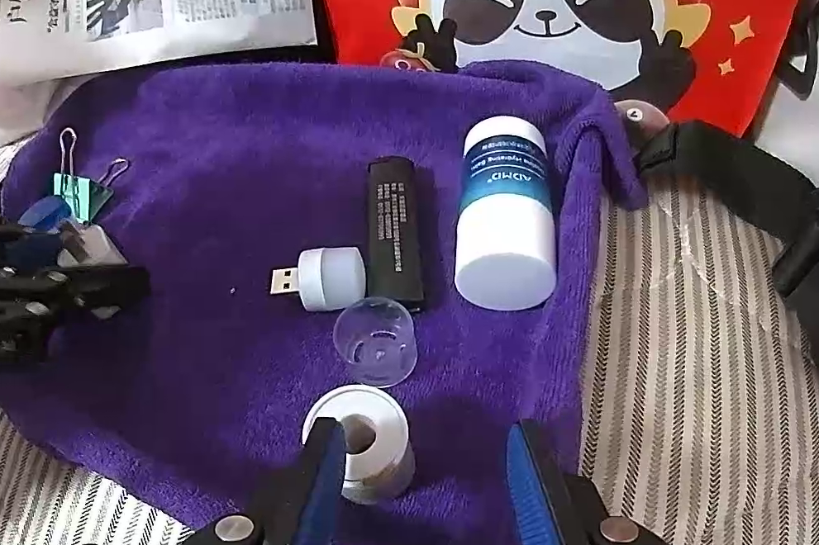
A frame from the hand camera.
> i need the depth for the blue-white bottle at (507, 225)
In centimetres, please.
Its depth is about 16.8 centimetres.
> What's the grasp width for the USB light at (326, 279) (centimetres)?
Around 2.3 centimetres, I'd say.
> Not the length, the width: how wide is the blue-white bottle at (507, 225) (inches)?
Around 1.3 inches, I'd say.
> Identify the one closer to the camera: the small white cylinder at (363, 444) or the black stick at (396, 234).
The small white cylinder is closer to the camera.
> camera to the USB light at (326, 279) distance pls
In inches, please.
Close to 7.0 inches.
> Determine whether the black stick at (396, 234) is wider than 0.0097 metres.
Yes
